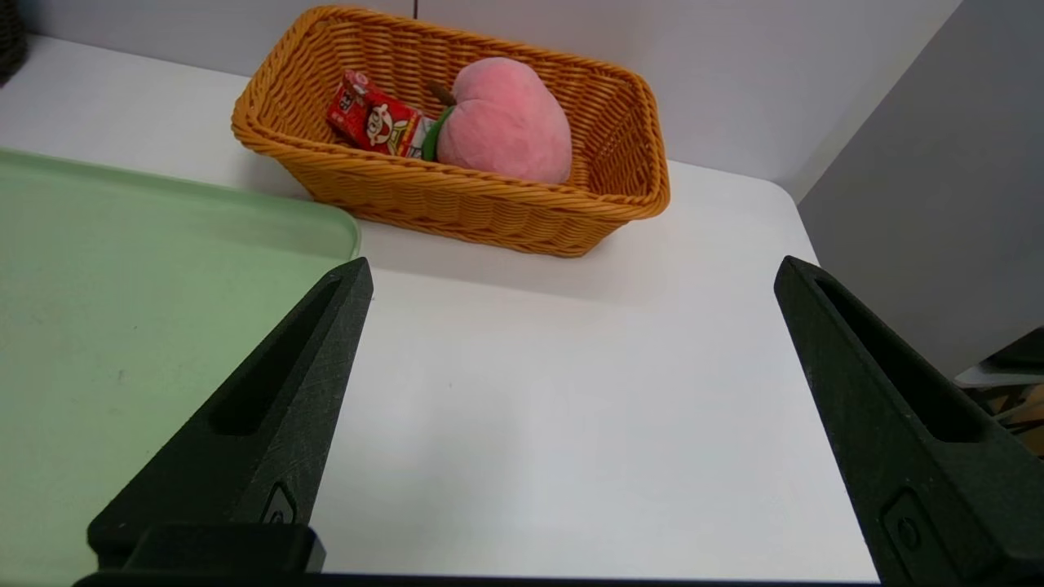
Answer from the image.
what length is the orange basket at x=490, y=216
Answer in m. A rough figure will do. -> About 0.29 metres.
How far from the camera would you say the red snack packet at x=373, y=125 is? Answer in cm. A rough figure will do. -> About 41 centimetres.
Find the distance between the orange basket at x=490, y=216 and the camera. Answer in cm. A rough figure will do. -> About 38 centimetres.
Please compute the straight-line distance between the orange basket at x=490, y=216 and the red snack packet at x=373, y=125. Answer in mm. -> About 121 millimetres.
